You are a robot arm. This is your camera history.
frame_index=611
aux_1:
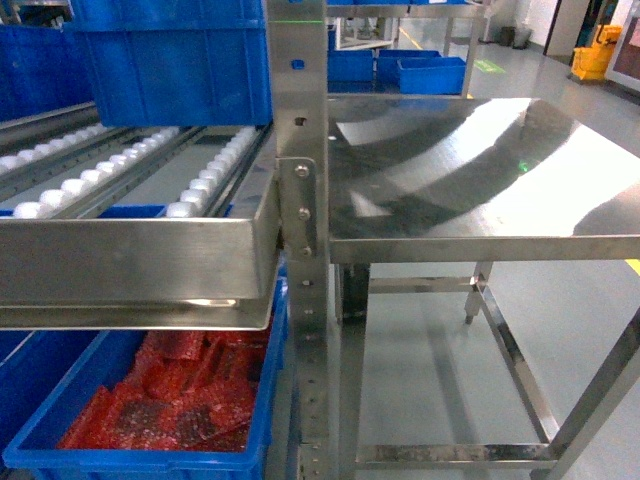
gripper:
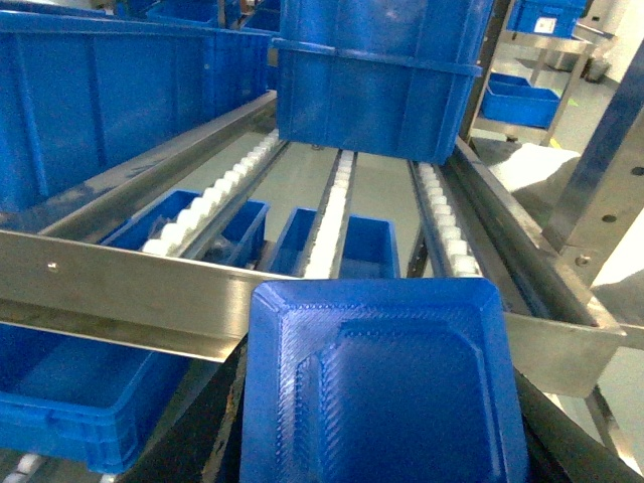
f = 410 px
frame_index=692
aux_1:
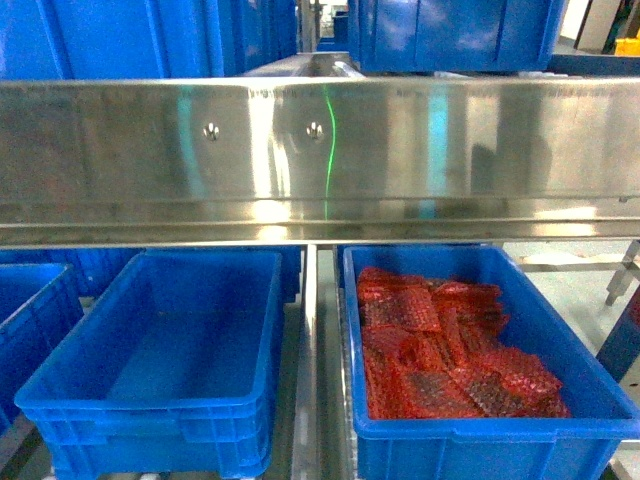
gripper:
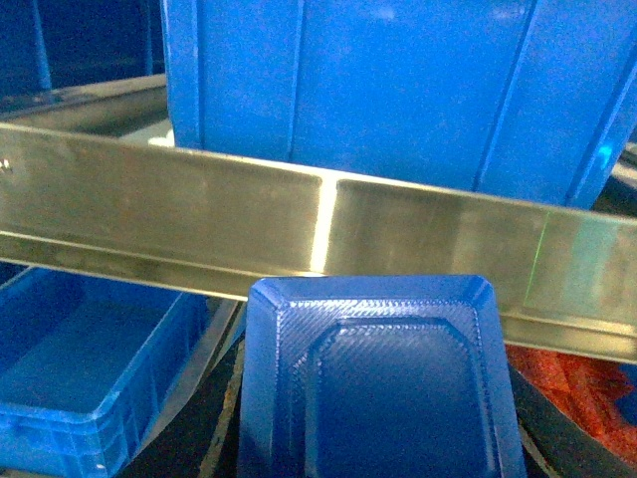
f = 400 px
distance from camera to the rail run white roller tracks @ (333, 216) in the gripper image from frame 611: 49.8 centimetres.
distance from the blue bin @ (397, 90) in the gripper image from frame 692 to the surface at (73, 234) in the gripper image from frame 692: 24.0 centimetres.
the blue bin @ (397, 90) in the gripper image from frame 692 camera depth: 26.5 centimetres.
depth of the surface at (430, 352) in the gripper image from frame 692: 6.7 centimetres.
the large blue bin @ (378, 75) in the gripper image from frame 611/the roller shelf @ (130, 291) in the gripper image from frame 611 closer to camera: The roller shelf.
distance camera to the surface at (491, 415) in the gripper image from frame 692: 6.5 centimetres.
